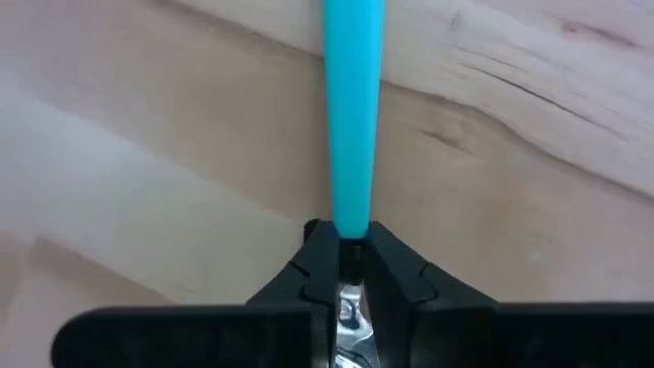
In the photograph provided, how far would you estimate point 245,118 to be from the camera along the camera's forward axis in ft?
0.349

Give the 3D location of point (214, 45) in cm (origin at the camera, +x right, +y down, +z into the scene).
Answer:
(-3.5, -4.4, 10.5)

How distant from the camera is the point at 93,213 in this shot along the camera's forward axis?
0.368 feet

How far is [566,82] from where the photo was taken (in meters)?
0.099

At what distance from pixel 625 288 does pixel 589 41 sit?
0.251ft

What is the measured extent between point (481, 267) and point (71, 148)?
0.141 m

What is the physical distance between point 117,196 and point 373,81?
0.092m

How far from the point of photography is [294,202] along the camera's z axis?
0.107 m

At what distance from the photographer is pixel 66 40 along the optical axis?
10.9 centimetres

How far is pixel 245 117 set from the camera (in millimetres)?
106

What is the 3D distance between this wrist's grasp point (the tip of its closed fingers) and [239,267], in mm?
40

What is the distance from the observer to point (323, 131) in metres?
0.105

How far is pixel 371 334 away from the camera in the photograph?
102mm

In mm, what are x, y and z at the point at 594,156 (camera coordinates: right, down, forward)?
(82, -8, 100)

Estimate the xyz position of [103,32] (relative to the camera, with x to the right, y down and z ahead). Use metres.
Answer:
(-0.073, -0.050, 0.108)

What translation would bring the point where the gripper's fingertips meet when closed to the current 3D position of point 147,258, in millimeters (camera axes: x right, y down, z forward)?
(-71, 7, 3)

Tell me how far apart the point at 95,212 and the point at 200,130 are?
0.154 ft

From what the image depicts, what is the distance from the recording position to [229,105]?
0.106 metres

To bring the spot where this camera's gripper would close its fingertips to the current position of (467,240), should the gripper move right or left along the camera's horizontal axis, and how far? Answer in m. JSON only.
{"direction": "right", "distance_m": 0.034}

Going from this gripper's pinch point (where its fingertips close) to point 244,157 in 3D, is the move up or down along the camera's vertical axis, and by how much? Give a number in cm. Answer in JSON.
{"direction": "up", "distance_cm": 2.7}

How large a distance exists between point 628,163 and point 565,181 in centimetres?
1.9

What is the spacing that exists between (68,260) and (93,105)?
54mm
